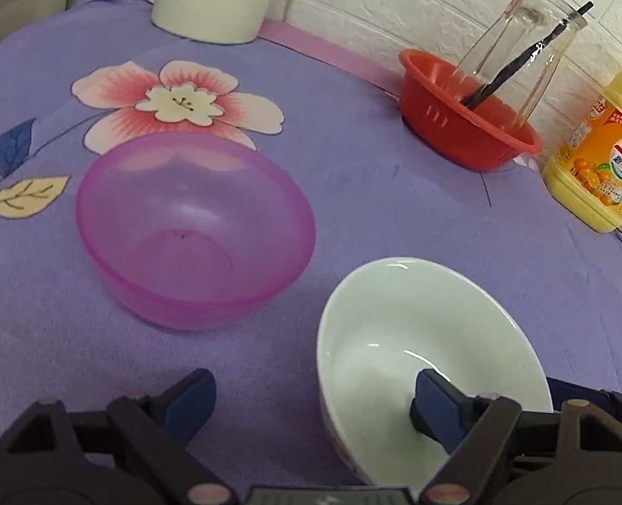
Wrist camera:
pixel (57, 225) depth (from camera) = 177 mm
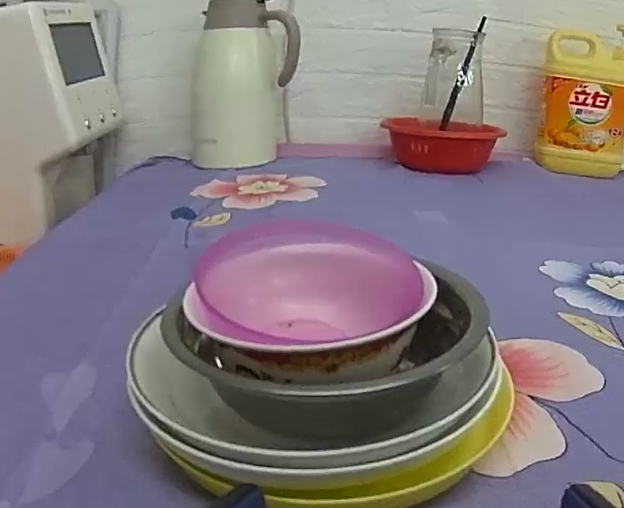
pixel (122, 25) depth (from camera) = 929 mm
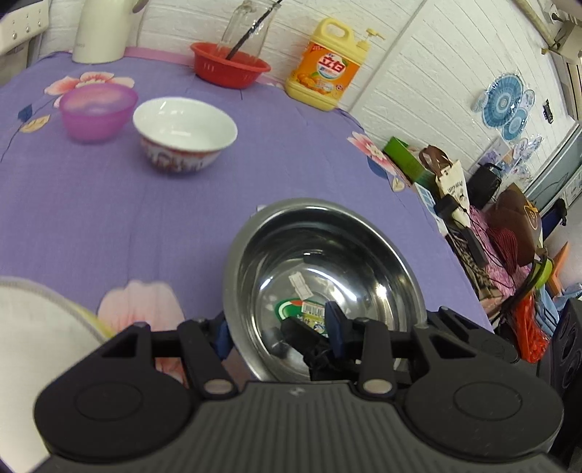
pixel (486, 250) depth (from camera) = 887 mm
